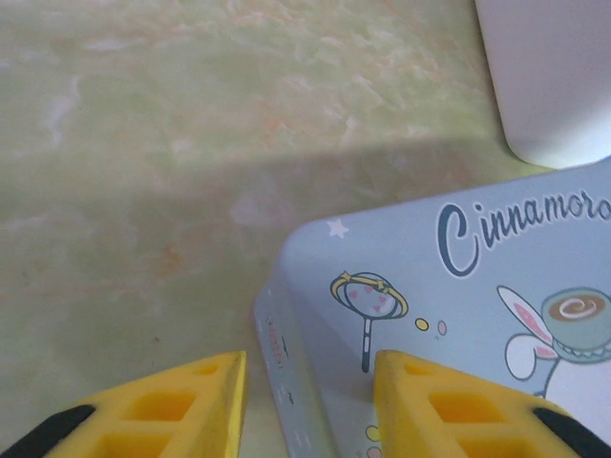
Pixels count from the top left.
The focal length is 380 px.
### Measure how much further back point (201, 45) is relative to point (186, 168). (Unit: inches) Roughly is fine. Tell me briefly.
1 in farther.

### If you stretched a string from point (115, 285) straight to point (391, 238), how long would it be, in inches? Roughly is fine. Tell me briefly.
Just about 5 in.

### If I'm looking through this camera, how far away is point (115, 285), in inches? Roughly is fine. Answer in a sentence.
It's roughly 6 in from the lens.

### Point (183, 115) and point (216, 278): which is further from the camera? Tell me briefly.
point (183, 115)

